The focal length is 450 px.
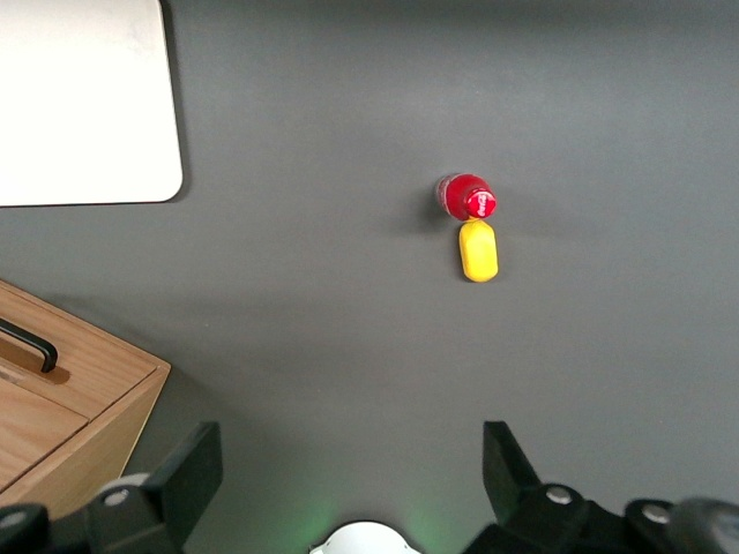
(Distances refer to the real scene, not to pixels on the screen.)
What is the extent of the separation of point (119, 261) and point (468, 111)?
20.25 inches

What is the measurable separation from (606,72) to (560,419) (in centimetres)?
48.4

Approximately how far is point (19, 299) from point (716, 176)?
0.954m

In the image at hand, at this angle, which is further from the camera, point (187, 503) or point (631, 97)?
point (631, 97)

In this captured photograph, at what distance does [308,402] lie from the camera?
0.664m

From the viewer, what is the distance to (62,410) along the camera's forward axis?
48.5cm

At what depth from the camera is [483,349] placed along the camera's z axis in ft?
2.098

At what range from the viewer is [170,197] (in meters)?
0.591

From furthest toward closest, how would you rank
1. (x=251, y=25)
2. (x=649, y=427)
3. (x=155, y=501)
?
1. (x=649, y=427)
2. (x=251, y=25)
3. (x=155, y=501)

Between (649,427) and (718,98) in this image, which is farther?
(649,427)

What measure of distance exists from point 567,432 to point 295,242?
0.493 meters

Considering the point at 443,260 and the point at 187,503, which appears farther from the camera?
the point at 443,260

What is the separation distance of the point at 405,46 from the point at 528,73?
156mm

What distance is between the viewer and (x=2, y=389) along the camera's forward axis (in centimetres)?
47.2

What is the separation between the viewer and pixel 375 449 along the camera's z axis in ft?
2.234

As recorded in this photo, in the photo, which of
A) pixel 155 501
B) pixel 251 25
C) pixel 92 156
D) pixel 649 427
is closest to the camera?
pixel 155 501

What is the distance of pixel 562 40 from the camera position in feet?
1.777

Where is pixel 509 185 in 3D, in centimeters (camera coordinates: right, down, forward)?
(17.7, -12.2, 58.4)

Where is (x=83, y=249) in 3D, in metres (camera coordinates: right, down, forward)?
(-0.406, -0.039, 0.615)

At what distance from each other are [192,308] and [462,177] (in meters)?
0.415

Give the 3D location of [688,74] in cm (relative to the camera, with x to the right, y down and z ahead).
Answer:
(39.1, -25.3, 54.9)

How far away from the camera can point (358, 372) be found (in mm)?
651

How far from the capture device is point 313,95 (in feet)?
1.841
